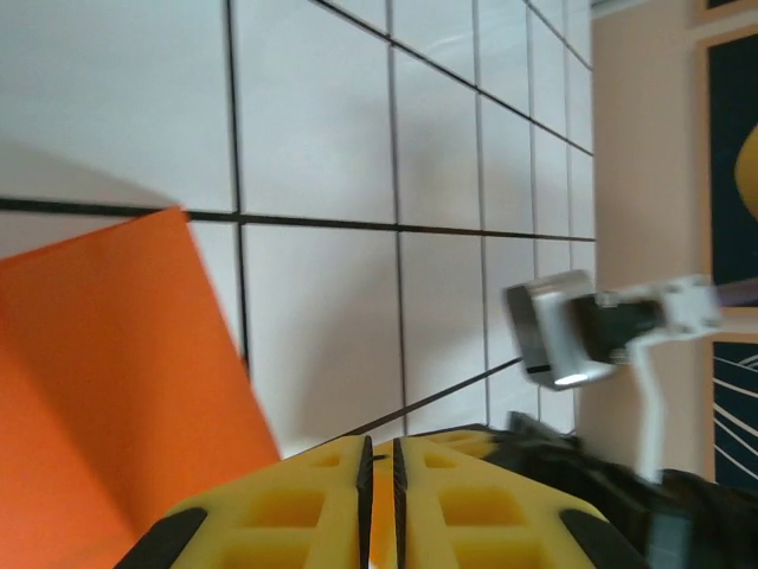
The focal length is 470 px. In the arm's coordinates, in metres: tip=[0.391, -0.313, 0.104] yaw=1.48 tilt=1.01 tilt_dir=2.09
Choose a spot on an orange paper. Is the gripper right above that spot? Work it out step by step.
Orange paper: at (107, 391)
Going straight down, the gripper lands at: (154, 400)
Offset right in the picture ≈ -0.014 m
Offset up in the picture ≈ 0.005 m
Picture right, in the arm's axes = (cos(yaw), sin(yaw)) = (cos(1.48), sin(1.48)) = (0.091, 0.996)
Picture up, in the arm's axes = (-sin(yaw), cos(yaw)) = (-0.996, 0.091)
Move = offset right × picture right + offset up × picture up = -0.014 × (0.091, 0.996) + 0.005 × (-0.996, 0.091) = (-0.006, -0.013) m
Goal = tip + move = (0.391, -0.313) + (-0.006, -0.013) = (0.385, -0.326) m
Length of the move = √((-0.006)² + (-0.013)²) = 0.014 m
Lined up (within 0.02 m)? 0.014 < 0.02, so yes
